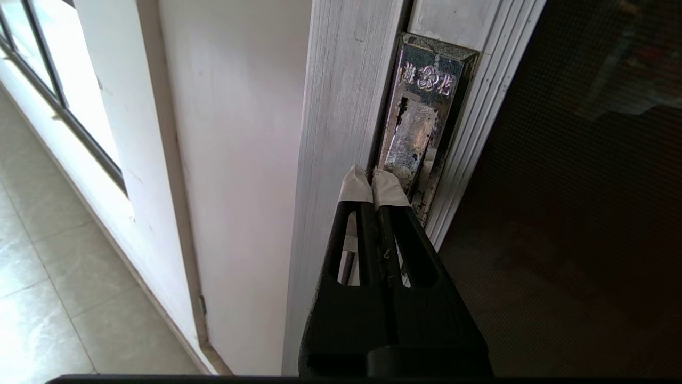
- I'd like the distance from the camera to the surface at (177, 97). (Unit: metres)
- 0.612m
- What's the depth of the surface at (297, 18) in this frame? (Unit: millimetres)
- 360mm
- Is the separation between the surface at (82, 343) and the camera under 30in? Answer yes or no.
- No
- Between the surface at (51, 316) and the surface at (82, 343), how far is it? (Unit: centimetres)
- 23.1cm
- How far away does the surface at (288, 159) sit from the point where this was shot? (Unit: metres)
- 0.467m
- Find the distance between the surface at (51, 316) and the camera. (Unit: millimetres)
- 1510mm
